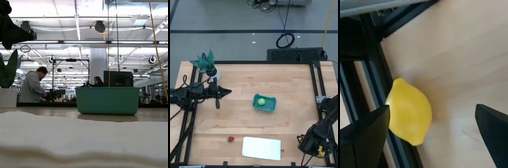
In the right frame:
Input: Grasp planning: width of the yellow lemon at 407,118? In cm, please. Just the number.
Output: 4.5
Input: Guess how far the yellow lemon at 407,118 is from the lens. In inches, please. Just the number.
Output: 5.2
